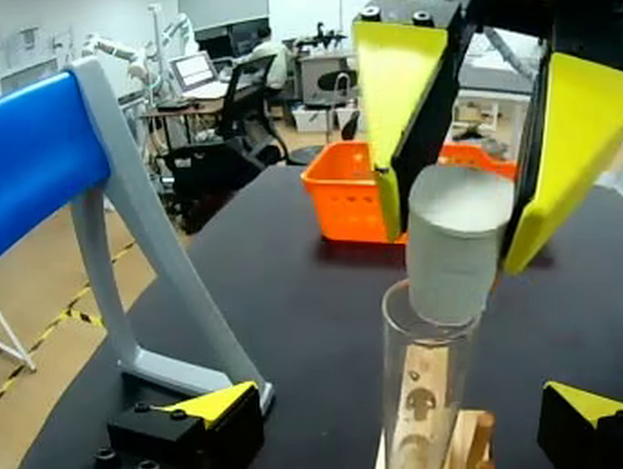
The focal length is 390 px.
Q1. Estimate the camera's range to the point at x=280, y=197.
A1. ~0.634 meters

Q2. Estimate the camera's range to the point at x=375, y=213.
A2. ~0.456 meters

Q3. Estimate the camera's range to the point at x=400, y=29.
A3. ~0.090 meters

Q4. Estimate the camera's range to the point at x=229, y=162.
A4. ~1.592 meters

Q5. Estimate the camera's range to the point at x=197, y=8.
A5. ~5.294 meters

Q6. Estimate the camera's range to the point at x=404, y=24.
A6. ~0.091 meters

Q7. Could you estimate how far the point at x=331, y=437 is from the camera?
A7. ~0.260 meters

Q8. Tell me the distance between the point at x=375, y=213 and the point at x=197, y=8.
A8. ~6.371 meters

